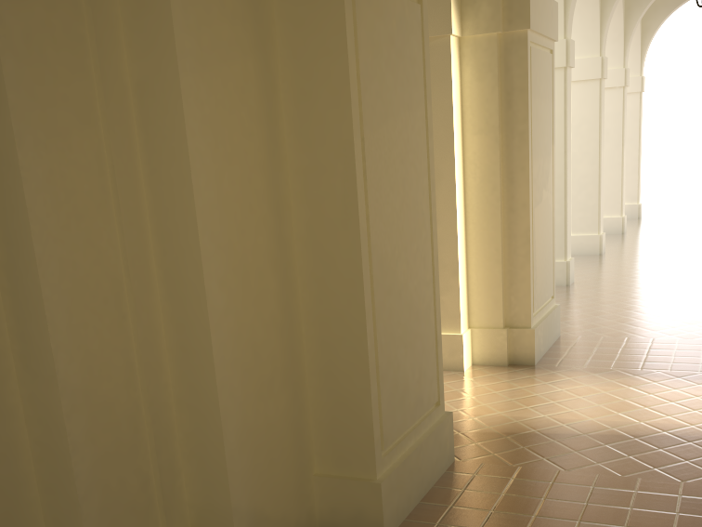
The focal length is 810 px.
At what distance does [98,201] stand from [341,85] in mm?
1583

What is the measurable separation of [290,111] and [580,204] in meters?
13.6

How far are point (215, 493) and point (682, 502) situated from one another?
322 centimetres

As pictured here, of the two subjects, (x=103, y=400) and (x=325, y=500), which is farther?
(x=325, y=500)

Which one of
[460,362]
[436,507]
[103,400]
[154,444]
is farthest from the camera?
[460,362]

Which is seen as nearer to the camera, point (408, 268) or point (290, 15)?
point (290, 15)

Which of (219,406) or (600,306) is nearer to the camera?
(219,406)

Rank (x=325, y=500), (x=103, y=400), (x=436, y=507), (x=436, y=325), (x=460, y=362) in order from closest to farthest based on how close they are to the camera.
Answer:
(x=103, y=400)
(x=325, y=500)
(x=436, y=507)
(x=436, y=325)
(x=460, y=362)

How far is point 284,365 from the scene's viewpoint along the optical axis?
16.4 feet

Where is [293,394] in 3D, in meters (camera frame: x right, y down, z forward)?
(-0.36, 0.83, 5.10)

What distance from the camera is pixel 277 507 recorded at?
4.88 metres

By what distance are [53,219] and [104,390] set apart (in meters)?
0.87

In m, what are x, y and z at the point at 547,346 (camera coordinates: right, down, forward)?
(2.38, 1.00, 9.78)

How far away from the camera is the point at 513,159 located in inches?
355

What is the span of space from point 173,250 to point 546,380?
17.6 ft

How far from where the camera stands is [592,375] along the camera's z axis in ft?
28.3

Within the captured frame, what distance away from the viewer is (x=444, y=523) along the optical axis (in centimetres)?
535

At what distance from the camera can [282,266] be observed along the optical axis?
16.4 feet

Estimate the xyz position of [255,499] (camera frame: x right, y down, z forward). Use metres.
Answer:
(-0.56, 1.38, 4.66)

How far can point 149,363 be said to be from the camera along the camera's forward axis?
430cm

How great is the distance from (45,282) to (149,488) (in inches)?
51.1

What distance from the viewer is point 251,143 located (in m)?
4.71

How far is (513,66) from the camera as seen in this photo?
8.89 m
